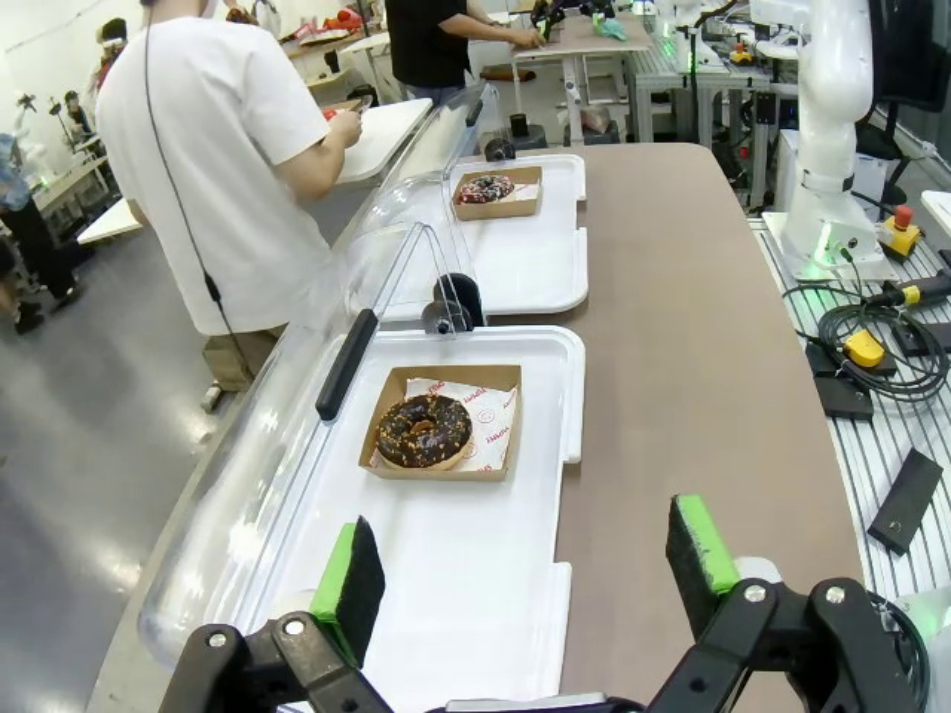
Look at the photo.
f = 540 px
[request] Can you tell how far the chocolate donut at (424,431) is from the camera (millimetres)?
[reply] 510
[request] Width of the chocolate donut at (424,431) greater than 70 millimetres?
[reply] Yes
